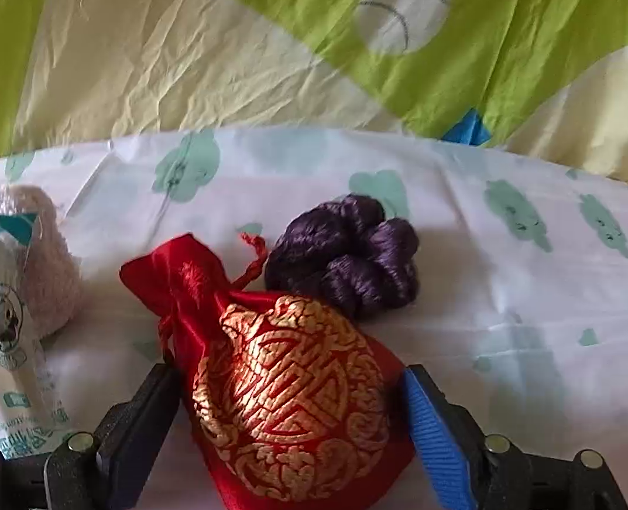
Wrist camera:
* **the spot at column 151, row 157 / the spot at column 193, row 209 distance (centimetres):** 7.3
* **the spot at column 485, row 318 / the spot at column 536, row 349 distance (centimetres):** 3.0
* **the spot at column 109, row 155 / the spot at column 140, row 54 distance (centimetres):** 8.1
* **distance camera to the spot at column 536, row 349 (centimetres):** 13.8
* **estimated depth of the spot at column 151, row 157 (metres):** 0.229
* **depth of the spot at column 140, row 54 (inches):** 8.2
